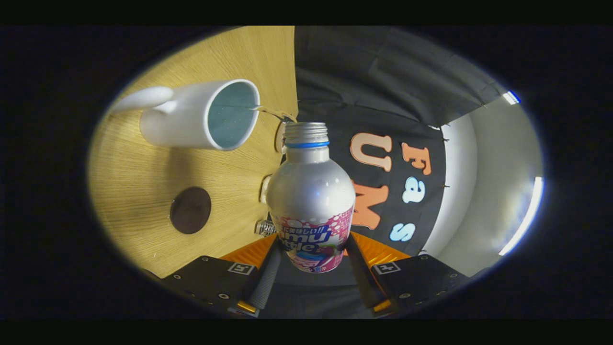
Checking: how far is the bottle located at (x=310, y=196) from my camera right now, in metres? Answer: 0.088 metres
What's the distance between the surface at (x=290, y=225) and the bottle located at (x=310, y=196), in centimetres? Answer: 2.9 centimetres
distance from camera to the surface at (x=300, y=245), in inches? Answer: 4.1 inches
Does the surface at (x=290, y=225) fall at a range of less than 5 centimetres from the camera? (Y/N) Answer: N
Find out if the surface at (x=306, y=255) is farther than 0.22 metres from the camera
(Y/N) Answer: N
